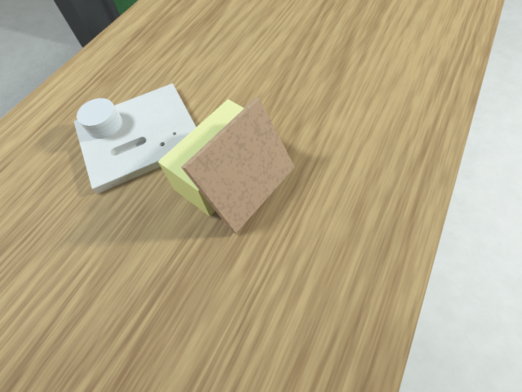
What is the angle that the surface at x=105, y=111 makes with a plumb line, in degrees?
90
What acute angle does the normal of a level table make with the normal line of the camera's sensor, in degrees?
30
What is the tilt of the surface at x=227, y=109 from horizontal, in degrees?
0
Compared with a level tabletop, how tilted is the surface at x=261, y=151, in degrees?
60
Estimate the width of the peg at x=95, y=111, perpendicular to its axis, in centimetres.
4
